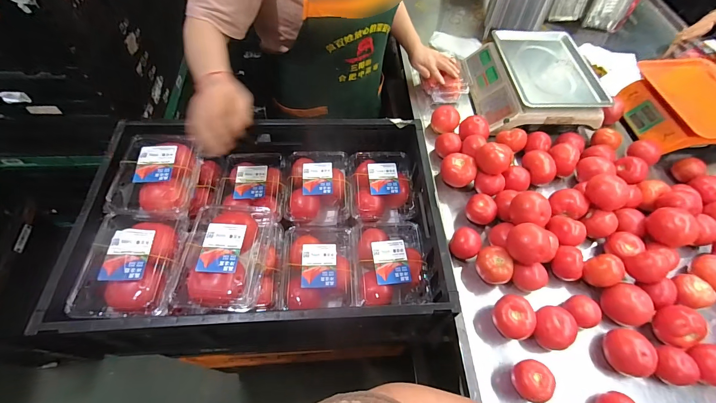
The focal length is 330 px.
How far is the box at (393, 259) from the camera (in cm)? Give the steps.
Edges: (392, 222), (392, 304)
Real size ≈ 15.4 cm
Apparent size = 304 − 222 = 82 px
Distance from the camera = focal length × real size / apparent size = 330 × 15.4 / 82 = 62.0 cm
